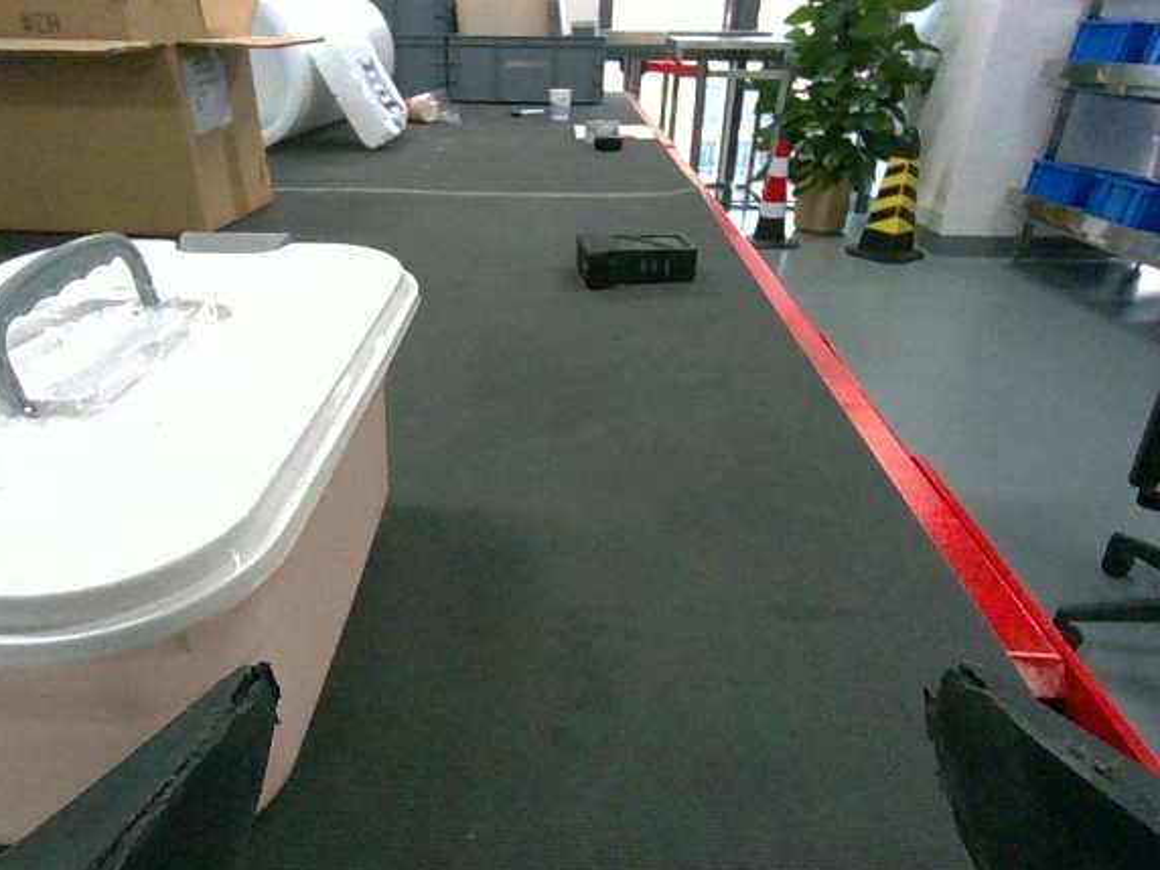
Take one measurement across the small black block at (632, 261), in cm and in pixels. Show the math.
Physical size ≈ 14.9 cm
Endpoints: (576, 261), (696, 261)
Size in pixels = 696 - 576 = 120 px
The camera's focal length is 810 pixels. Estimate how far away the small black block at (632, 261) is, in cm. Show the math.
Distance from the camera = focal length · physical size / size in pixels = 810 · 14.9 / 120 = 100.6 cm
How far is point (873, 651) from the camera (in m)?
0.429
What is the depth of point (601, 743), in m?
0.376
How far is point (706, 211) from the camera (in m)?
1.354
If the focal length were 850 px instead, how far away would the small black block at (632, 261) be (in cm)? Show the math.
Distance from the camera = focal length · physical size / size in pixels = 850 · 14.9 / 120 = 105.5 cm
